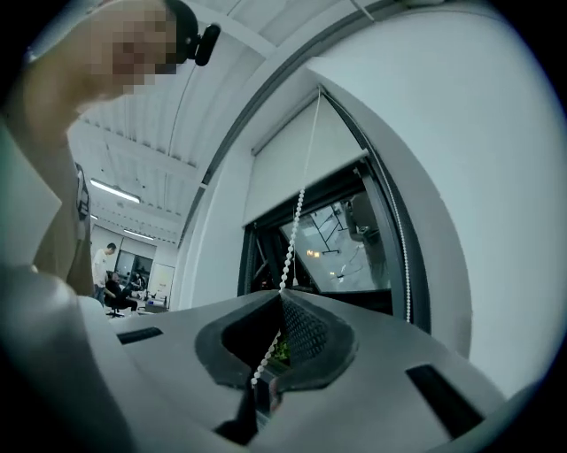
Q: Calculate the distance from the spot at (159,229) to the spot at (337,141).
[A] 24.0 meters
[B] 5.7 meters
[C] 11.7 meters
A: [B]
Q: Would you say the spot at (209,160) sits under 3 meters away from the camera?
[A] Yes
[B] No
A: [A]
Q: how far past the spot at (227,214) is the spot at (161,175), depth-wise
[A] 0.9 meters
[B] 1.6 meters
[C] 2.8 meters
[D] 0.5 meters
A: [A]
